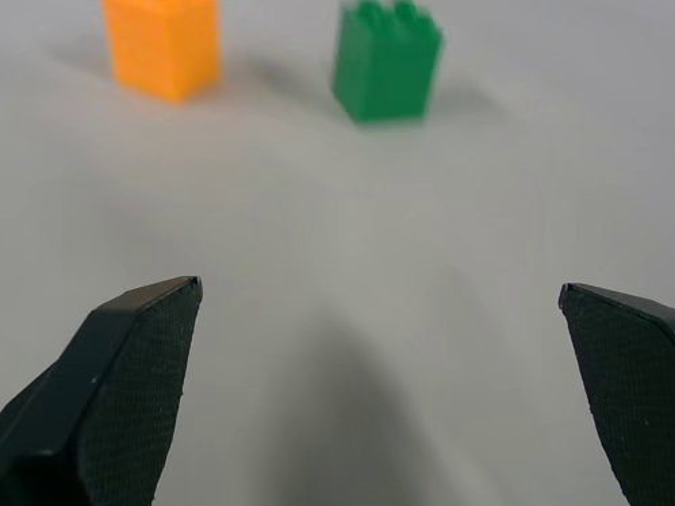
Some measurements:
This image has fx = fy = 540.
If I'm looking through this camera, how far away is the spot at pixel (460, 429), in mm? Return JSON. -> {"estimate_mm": 124}
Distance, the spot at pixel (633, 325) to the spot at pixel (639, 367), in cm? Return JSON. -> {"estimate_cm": 0.6}
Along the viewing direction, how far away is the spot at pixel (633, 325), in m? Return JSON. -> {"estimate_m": 0.078}
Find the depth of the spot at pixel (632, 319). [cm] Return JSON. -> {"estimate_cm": 7.9}
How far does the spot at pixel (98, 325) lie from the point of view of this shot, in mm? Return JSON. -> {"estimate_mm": 72}
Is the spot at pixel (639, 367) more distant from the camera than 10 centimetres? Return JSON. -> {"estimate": false}
